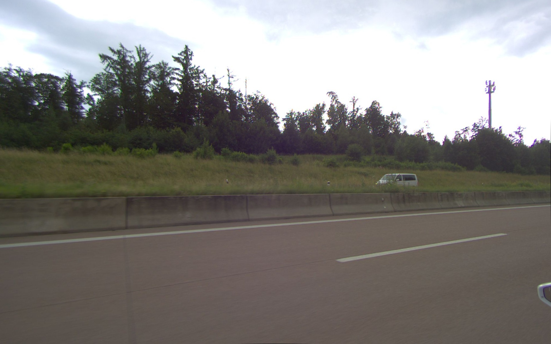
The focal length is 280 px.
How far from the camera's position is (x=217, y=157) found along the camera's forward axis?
43.1 metres

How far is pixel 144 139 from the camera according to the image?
54.0 metres

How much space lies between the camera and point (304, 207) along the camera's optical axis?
10.4 m

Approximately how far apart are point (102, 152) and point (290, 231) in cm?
3478

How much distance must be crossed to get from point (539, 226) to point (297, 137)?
2376 inches

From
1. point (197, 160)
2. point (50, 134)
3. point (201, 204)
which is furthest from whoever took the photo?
point (50, 134)

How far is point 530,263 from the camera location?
16.3ft

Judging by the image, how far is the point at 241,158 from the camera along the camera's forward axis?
41823 mm

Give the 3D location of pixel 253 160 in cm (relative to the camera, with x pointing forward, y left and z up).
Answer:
(4235, 360, 190)

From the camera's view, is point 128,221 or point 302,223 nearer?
point 128,221

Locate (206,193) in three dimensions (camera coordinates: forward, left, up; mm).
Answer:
(8731, 2201, -591)

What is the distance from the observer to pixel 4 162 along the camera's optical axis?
84.7 ft

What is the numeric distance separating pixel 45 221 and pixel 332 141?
69.9 metres

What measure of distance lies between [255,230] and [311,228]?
154 centimetres

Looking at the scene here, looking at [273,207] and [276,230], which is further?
[273,207]

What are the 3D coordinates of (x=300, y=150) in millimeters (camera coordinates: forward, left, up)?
(77623, -6218, 6245)

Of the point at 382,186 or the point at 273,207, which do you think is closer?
the point at 273,207

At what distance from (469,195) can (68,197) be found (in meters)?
18.4

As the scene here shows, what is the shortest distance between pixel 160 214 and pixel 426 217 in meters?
9.10

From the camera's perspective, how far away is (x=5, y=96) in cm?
6843

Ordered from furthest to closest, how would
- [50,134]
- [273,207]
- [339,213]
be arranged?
[50,134], [339,213], [273,207]

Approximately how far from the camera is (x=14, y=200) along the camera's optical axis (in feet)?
21.3

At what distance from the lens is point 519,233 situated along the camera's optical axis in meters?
7.64
